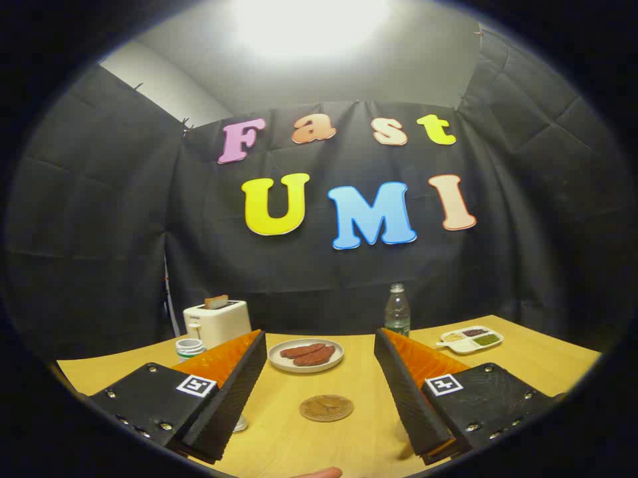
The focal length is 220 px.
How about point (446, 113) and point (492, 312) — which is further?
point (446, 113)

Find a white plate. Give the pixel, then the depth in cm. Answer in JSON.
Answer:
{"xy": [276, 357], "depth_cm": 46.0}

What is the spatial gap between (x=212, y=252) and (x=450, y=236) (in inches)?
41.66

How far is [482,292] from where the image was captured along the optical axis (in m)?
0.752

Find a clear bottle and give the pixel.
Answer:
(397, 309)

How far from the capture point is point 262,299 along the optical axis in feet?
2.758

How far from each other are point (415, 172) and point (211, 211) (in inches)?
38.70

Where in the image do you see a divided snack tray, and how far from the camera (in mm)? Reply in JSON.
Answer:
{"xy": [469, 338], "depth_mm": 426}

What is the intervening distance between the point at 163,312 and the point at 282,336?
0.654 m

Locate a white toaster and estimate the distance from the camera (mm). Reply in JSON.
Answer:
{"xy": [217, 322], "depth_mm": 467}

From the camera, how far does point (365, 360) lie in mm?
449

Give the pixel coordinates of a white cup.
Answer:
(189, 347)

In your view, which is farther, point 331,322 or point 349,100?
point 349,100

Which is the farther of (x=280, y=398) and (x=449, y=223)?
(x=449, y=223)

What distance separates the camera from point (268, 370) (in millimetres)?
408

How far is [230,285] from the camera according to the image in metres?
0.860

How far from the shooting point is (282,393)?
12.33 inches

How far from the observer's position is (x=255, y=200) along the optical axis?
3.100 ft

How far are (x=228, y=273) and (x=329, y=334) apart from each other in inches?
20.36

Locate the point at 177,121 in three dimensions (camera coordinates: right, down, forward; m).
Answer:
(-0.869, -0.835, 0.931)

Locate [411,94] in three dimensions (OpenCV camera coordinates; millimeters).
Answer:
(601, -1126, 1049)

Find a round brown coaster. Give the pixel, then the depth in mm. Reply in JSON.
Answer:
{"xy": [326, 407], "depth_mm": 262}

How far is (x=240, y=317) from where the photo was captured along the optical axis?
563 mm
